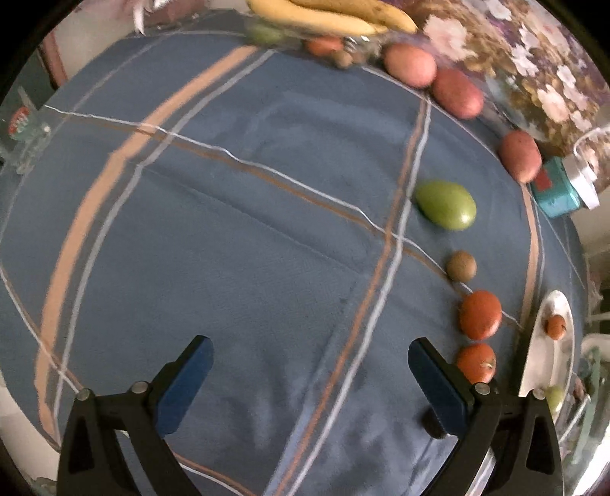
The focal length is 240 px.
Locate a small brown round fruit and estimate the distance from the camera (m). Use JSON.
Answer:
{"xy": [461, 266], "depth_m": 0.149}

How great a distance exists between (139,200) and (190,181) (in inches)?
1.61

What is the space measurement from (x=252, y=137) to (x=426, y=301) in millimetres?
177

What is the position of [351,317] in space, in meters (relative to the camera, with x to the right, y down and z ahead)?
(0.027, 0.030, 0.140)

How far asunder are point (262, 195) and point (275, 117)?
0.078 meters

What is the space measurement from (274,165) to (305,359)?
5.07 inches

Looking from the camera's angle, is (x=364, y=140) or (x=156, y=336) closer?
(x=156, y=336)

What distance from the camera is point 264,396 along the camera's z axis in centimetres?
12.0

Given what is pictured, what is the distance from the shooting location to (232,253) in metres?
0.134

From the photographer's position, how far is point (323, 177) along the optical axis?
0.157 m

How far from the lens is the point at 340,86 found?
0.186 meters

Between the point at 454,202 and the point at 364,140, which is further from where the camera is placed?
the point at 364,140

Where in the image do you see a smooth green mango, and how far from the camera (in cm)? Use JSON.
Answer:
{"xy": [446, 205], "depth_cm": 14.7}

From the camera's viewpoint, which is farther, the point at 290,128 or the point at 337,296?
the point at 290,128

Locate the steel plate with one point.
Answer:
(557, 305)

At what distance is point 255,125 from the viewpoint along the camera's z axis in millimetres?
157

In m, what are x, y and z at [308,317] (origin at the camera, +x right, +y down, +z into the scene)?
(0.000, 0.029, 0.135)

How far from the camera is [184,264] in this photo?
0.127 m

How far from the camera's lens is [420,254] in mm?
159

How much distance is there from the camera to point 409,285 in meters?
0.152
